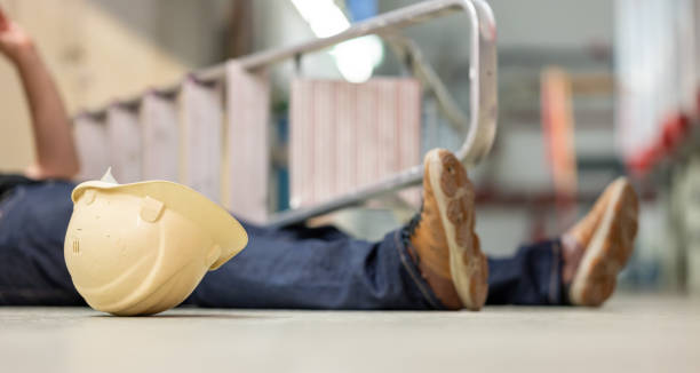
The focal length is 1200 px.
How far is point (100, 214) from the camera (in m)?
1.791
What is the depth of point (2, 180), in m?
2.416
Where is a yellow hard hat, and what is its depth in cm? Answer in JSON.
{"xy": [144, 243], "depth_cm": 177.8}
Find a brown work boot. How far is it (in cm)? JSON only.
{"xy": [450, 235], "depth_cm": 198.1}
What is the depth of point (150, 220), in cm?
178.0
